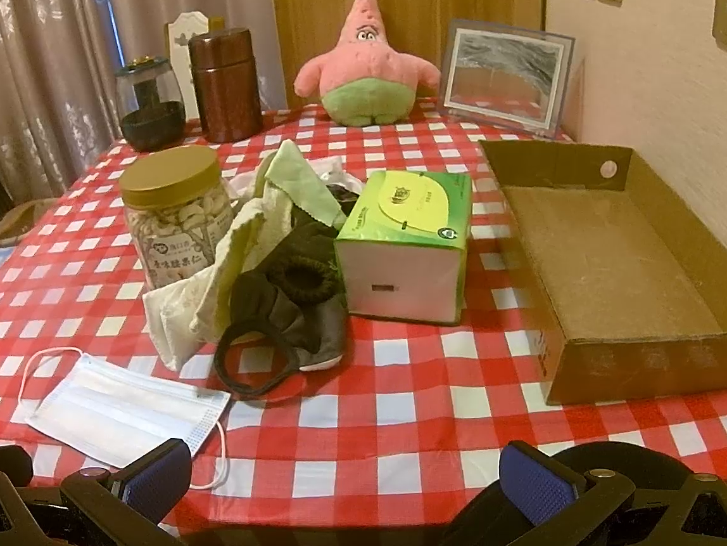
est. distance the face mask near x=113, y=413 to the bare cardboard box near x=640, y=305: 46.5 centimetres
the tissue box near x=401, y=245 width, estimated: 9.5 centimetres
